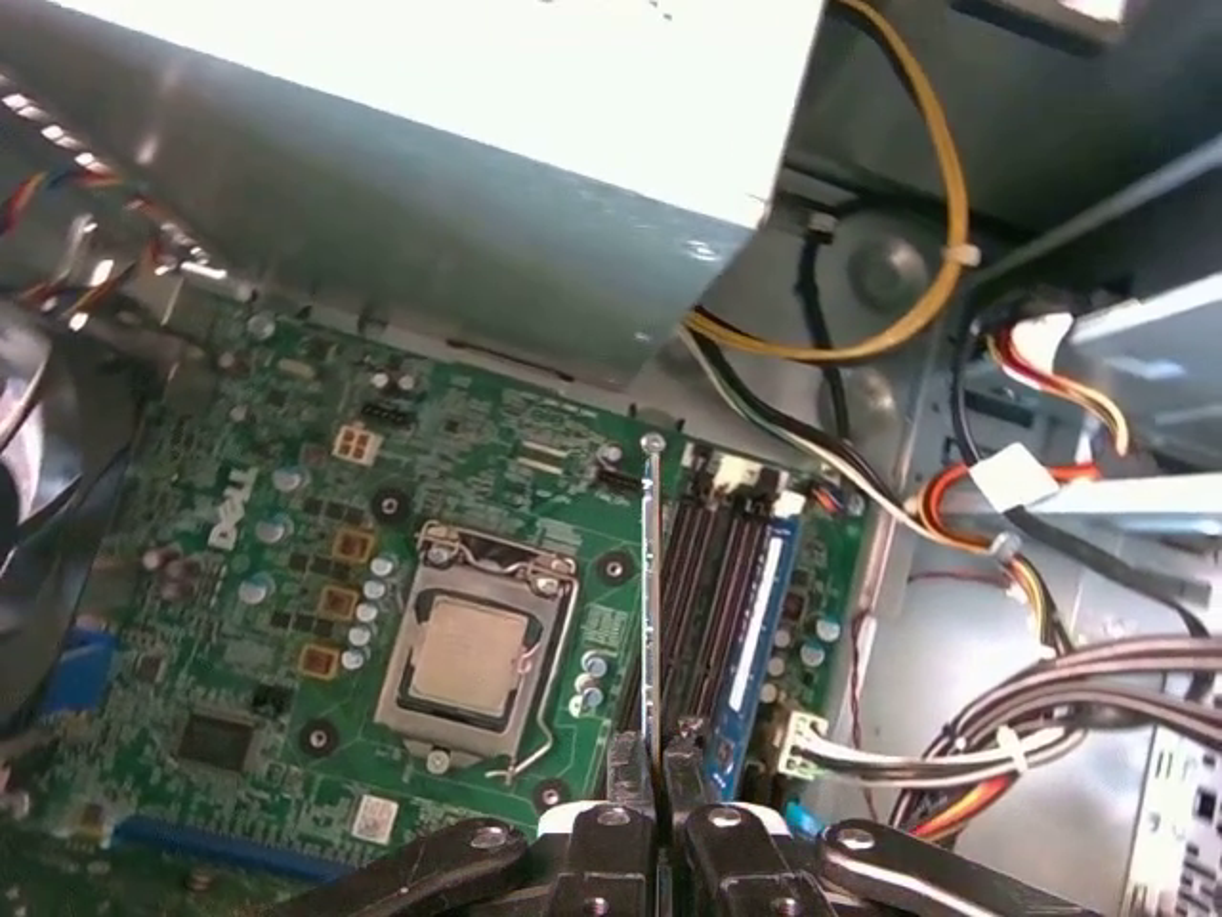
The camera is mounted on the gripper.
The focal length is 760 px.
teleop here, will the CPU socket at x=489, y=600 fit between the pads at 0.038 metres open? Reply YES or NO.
NO.

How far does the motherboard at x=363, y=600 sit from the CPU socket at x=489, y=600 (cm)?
About 4.0 centimetres.

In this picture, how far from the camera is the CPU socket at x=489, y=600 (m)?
About 0.239 metres.

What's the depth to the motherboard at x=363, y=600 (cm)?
About 23.9 centimetres.

